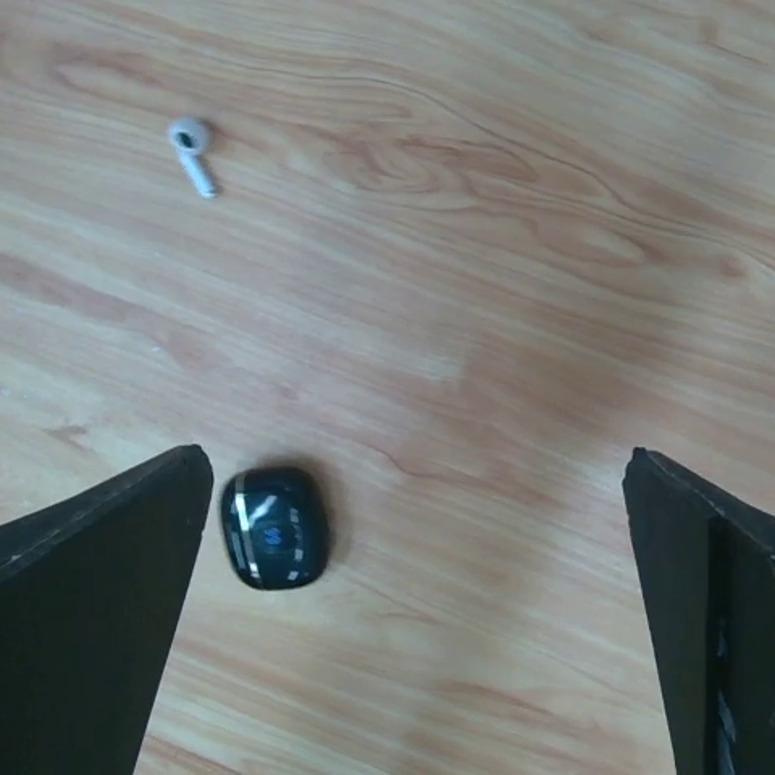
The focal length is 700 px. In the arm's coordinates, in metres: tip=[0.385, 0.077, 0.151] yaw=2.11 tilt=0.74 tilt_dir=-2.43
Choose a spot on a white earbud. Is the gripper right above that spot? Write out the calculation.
White earbud: at (188, 133)
Where the gripper would land: (475, 378)
Error right in the picture ≈ -0.117 m
Error up in the picture ≈ 0.100 m
Picture right, in the arm's axes = (cos(yaw), sin(yaw)) = (cos(2.11), sin(2.11)) = (-0.513, 0.858)
Picture up, in the arm's axes = (-sin(yaw), cos(yaw)) = (-0.858, -0.513)
Move = error right * picture right + error up * picture up = -0.117 * (-0.513, 0.858) + 0.100 * (-0.858, -0.513) = (-0.026, -0.152) m
Goal = tip + move = (0.385, 0.077) + (-0.026, -0.152) = (0.359, -0.075) m
Length of the move = sqrt((-0.026)^2 + (-0.152)^2) = 0.154 m
Lined up (within 0.02 m)? 0.154 >= 0.02, so no
